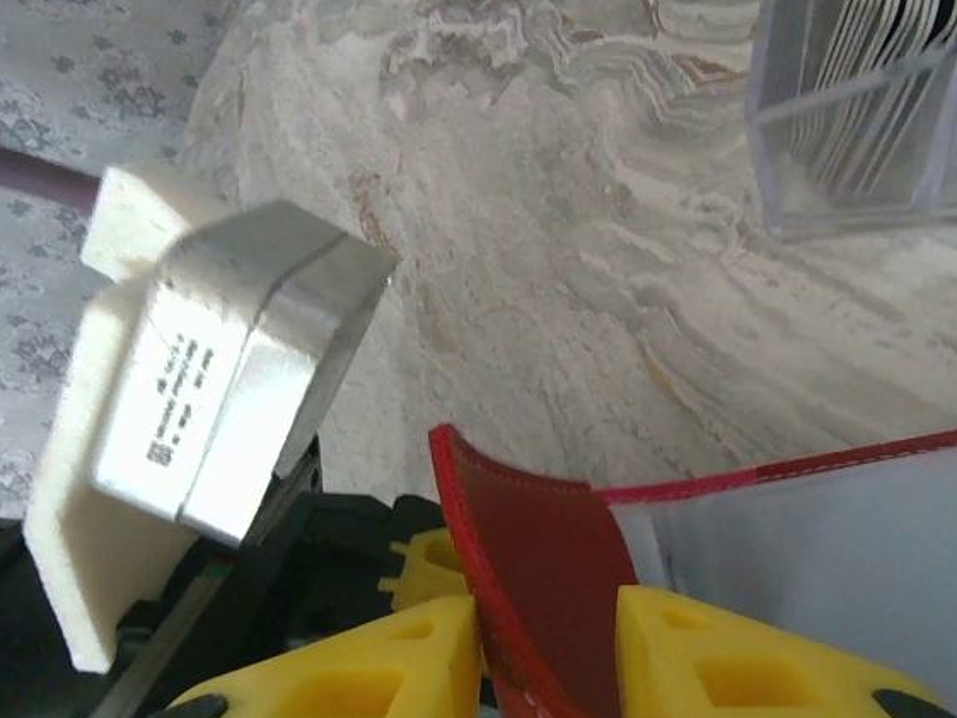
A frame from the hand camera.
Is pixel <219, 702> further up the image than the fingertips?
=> No
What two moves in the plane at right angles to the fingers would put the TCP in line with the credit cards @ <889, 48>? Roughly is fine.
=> Right 0.05 m, then up 0.07 m
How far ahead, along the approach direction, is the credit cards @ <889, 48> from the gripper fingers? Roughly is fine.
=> About 0.03 m
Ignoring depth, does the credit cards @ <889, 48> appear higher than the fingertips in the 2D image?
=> Yes
